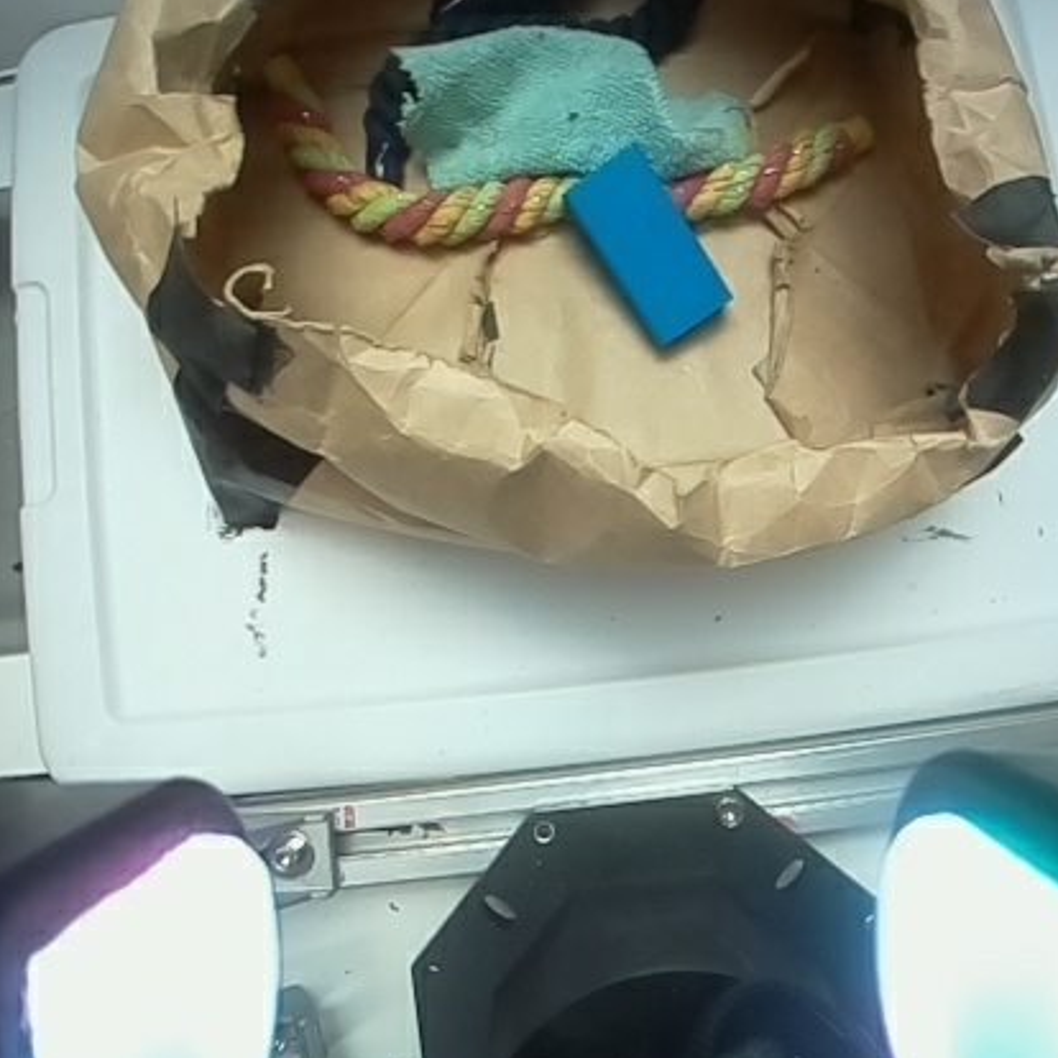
What width must the gripper clear to close on the block near (645, 246)?
Answer: 3.2 centimeters
Along whichever side is longest, how long is the block near (645, 246)?
Answer: 6.4 centimeters
Give me the depth of the block near (645, 246).
Answer: 28.6 centimeters
